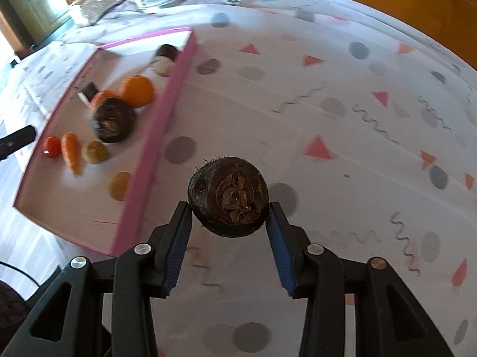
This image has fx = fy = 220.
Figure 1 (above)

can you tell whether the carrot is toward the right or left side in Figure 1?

left

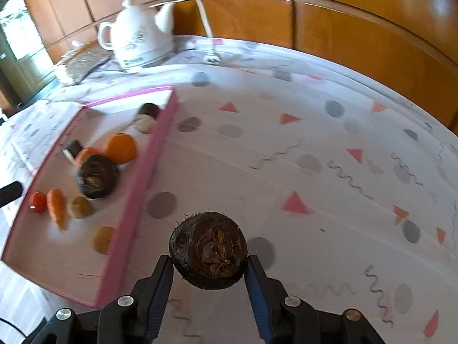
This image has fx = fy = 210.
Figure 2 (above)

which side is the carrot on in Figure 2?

left

